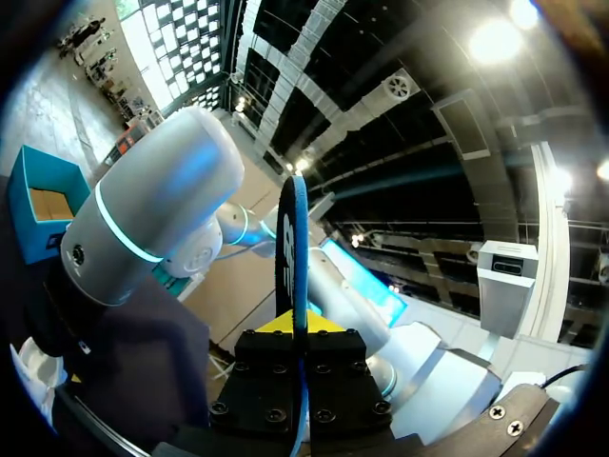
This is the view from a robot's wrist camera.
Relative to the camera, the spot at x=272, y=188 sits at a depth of 220.0 centimetres.
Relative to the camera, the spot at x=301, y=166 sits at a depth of 750.4 centimetres.
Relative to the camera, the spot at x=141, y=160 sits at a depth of 10.5 centimetres.
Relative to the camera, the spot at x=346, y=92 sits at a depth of 400.4 centimetres.
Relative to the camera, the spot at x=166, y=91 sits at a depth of 435.0 centimetres.
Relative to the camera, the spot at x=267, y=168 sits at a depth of 850.3 centimetres.
